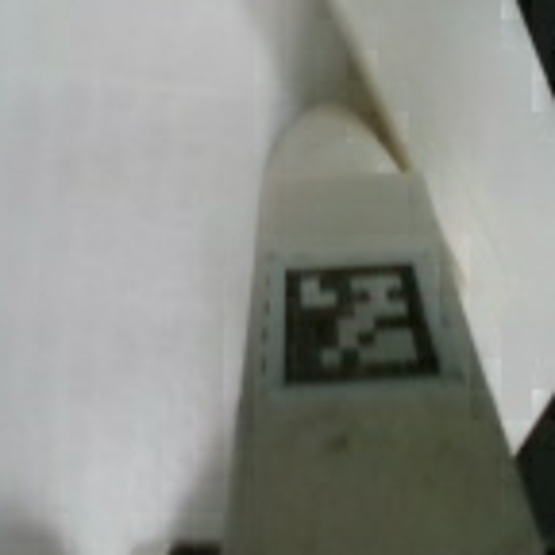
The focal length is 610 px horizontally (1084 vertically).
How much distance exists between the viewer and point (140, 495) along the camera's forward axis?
0.157 m

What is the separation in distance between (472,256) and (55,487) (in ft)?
0.341

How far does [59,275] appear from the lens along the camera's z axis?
14.5 centimetres

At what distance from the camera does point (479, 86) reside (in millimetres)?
118

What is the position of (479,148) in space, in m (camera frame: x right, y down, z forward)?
(0.041, -0.015, 0.120)

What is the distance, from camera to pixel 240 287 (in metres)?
0.149

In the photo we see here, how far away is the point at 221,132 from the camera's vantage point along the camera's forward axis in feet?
0.467

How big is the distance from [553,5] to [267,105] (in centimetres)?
7.1

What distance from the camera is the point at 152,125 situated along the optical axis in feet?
0.462

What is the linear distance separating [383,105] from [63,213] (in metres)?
0.075

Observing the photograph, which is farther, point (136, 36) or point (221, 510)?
point (221, 510)

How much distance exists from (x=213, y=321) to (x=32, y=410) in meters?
0.044

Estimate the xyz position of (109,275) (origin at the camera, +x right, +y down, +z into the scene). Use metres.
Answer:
(-0.039, 0.000, 0.146)

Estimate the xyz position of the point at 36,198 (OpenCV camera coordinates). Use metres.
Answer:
(-0.054, -0.010, 0.142)

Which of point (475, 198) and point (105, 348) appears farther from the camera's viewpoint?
point (105, 348)

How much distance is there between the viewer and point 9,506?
154mm

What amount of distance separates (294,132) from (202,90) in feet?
0.071

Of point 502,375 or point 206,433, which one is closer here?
point 502,375

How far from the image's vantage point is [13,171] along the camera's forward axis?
0.462 ft

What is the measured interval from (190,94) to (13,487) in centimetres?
6.9

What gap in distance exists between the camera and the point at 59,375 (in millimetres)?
150
